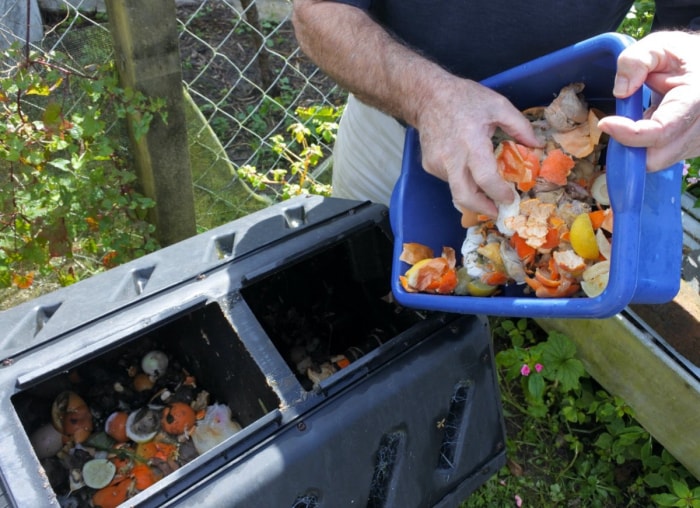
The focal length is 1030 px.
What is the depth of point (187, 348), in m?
1.340
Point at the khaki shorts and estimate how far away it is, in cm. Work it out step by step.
Pixel: (367, 154)
Edge pixels: (365, 199), (368, 106)
Apparent size = √((368 − 365)² + (199 − 106)²) = 93 px
Real size ≈ 14.8 cm
Depth = focal length × real size ÷ apparent size = 1030 × 14.8 ÷ 93 = 163.9 cm
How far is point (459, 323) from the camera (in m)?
1.277
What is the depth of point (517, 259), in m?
1.196
